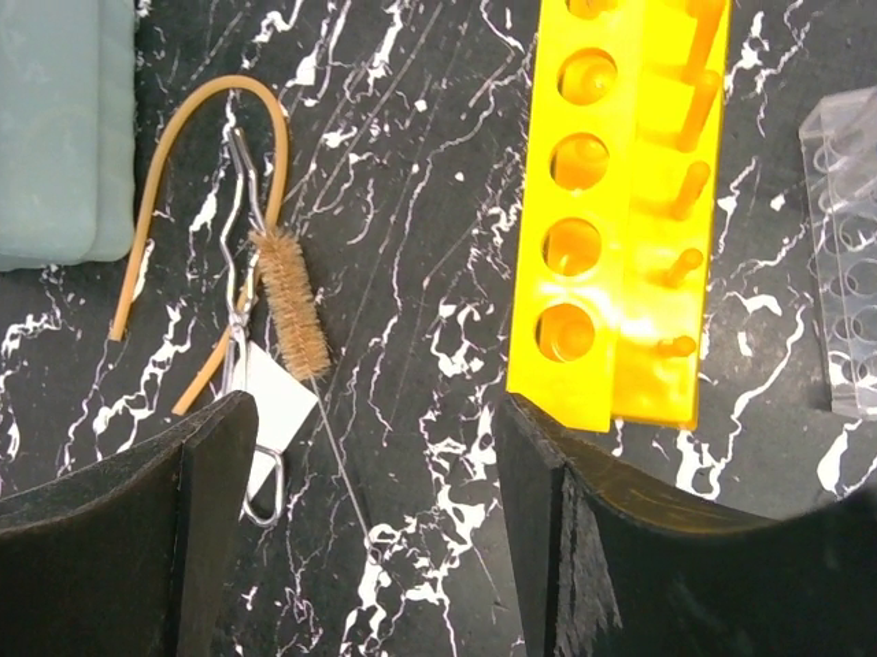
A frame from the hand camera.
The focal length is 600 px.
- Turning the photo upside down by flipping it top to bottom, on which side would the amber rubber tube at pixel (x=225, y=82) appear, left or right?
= left
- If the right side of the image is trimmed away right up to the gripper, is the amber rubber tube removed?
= no
